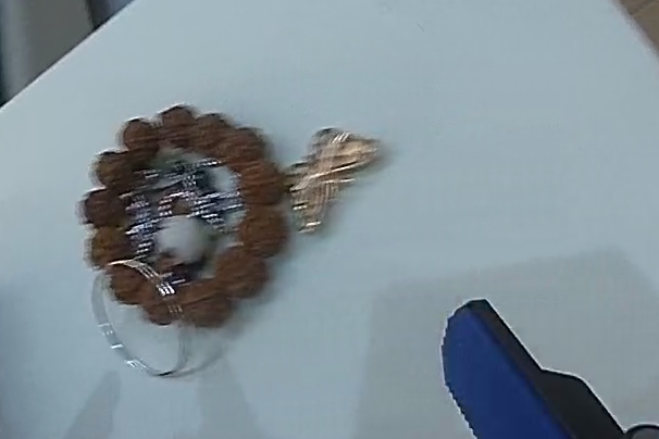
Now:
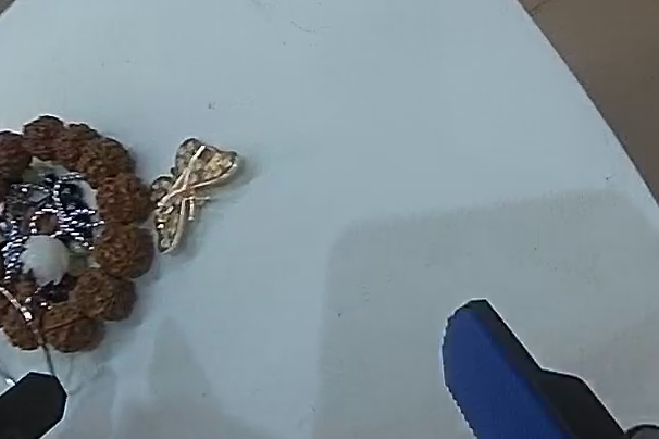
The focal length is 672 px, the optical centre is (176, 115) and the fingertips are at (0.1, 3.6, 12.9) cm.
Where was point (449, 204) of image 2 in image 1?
[570, 190]
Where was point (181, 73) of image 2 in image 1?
[315, 68]
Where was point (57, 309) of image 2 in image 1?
[195, 285]
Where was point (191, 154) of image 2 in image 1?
[327, 141]
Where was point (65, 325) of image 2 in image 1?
[205, 300]
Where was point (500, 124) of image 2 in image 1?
[612, 120]
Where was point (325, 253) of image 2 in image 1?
[458, 238]
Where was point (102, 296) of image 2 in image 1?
[244, 271]
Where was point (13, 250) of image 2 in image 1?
[144, 231]
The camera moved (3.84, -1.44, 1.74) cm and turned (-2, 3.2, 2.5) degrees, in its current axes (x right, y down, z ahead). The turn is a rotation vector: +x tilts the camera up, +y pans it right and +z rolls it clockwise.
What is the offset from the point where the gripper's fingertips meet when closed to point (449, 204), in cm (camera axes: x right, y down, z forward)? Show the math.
Same point in image 1: (570, 190)
Lens distortion: too large to triangulate
Depth by eye ≈ 17.4 cm
Right of the camera ≈ 7.6 cm
Down from the camera ≈ 2.5 cm
From the fingertips = (right, down, depth) - fingertips = (7.6, 2.5, 17.4) - (0.1, 3.6, 12.9) = (7.5, -1.1, 4.5) cm
Would closing now pinch that exact spot? no
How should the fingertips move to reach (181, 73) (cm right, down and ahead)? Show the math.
Same point in image 1: (315, 68)
Lens distortion: small
With the camera's turn undone = (315, 68) rotated by (2, -3.2, -2.5) degrees = (274, 40)
Shift in x = 274 - 181 = 93 px
Pixels from centre = 274 - 176 = 98 px
Depth = (focal length × move right - pixels from centre × move ahead) / shift = (672 × 3.84 - 98 × 1.74) / 93 = (2580.48 - 170.52) / 93 = 2409.96 / 93 = 25.9 cm
Right of the camera = (x - centre x) × depth / focal length = (181 - 176) × 25.9 / 672 = 0.2 cm
Down from the camera = (y - centre y) × depth / focal length = (73 - 115) × 25.9 / 672 = -1.6 cm
From the fingertips = (right, down, depth) - fingertips = (0.2, -1.6, 25.9) - (0.1, 3.6, 12.9) = (0.1, -5.2, 13.0) cm
Would closing now pinch that exact spot? no
